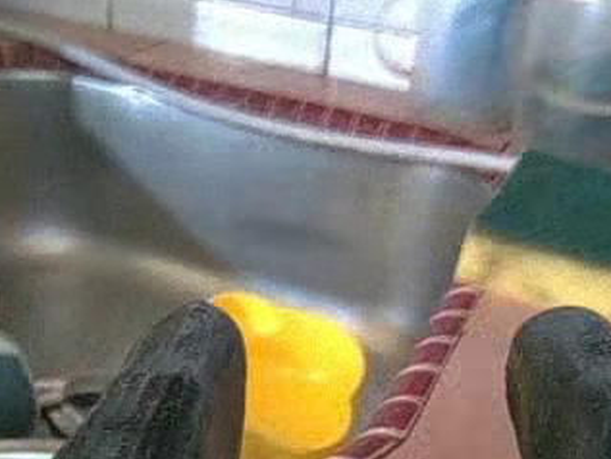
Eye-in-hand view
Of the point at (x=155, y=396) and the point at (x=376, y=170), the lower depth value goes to the point at (x=155, y=396).
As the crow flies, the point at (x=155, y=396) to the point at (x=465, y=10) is 0.402 meters.
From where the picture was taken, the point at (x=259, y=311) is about 0.463 meters away.
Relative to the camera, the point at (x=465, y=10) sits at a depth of 0.439 meters.
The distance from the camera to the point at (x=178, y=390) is 0.078 meters.
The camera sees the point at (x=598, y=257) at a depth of 0.289 meters.
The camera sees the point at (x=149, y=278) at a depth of 0.563 meters.
